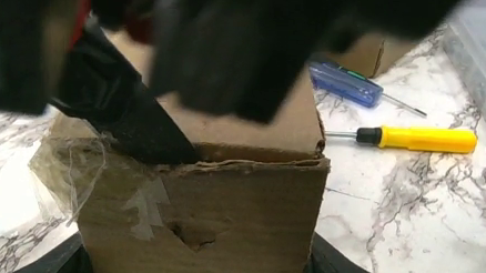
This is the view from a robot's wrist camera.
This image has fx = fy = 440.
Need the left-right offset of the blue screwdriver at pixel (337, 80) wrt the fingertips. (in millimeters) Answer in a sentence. For the fingers to line up with the blue screwdriver at pixel (337, 80), the hand should shift 127 mm right.
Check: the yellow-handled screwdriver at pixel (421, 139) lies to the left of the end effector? No
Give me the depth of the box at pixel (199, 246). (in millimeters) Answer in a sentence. Along the camera's viewing axis, the box at pixel (199, 246) is 109 mm out.
